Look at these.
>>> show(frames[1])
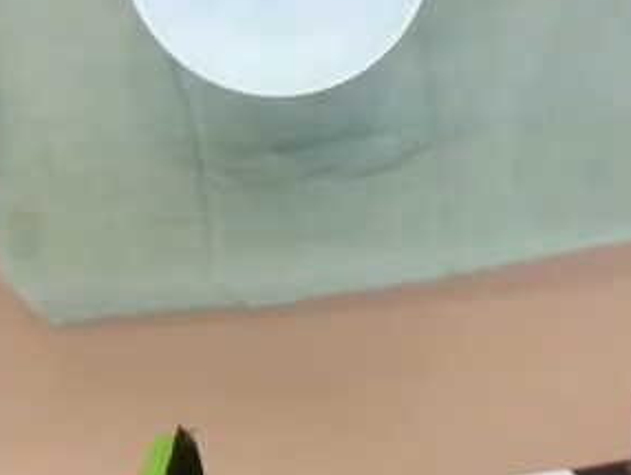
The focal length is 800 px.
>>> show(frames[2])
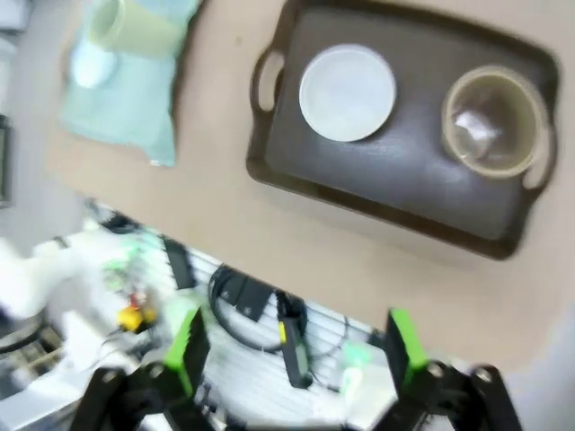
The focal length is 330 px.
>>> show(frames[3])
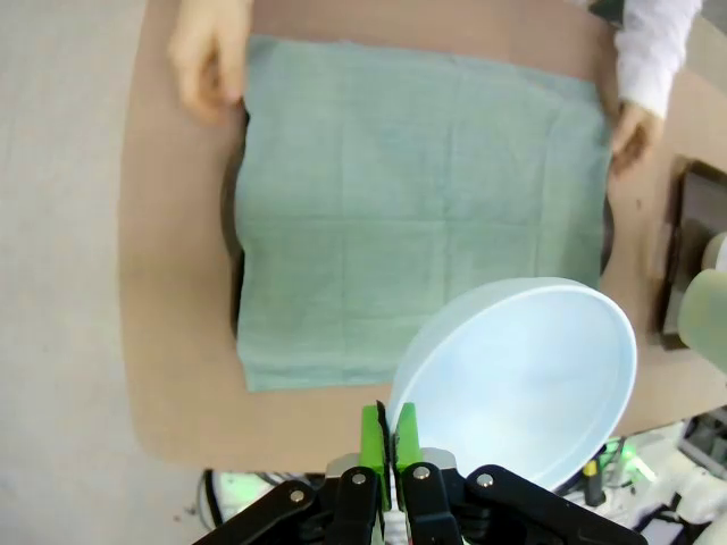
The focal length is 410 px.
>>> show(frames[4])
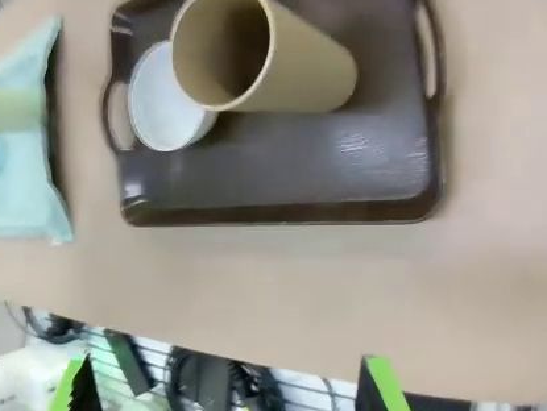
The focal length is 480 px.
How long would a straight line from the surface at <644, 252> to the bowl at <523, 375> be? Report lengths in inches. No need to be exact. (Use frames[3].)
Approx. 20in.

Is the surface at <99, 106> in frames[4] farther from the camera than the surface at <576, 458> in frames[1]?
Yep.

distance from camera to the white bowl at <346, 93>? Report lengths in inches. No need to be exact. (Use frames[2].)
Approx. 15in.

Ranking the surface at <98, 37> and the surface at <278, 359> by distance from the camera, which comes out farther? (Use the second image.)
The surface at <278, 359>.

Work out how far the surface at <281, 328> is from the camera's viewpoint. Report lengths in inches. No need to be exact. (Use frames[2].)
Approx. 25in.

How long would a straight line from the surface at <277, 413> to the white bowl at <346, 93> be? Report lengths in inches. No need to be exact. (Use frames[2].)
Approx. 30in.

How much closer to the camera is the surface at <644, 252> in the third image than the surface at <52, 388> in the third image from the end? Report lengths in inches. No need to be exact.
7in.

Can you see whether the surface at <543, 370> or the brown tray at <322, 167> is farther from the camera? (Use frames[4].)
The brown tray at <322, 167>.

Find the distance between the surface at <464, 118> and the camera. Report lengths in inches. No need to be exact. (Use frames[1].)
Approx. 13in.

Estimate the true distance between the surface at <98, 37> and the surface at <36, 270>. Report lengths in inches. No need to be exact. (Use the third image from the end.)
Approx. 20in.

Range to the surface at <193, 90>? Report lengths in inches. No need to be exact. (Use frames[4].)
Approx. 13in.

